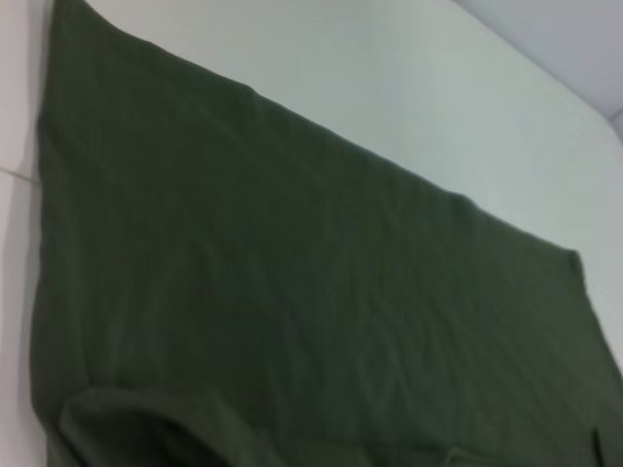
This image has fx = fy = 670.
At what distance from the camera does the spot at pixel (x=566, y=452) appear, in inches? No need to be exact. 18 inches
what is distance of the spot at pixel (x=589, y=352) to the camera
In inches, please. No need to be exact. 21 inches
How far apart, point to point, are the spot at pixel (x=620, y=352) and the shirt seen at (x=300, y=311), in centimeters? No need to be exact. 37 centimeters
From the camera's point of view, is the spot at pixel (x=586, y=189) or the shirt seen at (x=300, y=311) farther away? the spot at pixel (x=586, y=189)
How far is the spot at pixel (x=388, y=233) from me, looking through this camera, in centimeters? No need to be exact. 46 centimeters
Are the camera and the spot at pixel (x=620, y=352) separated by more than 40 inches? no
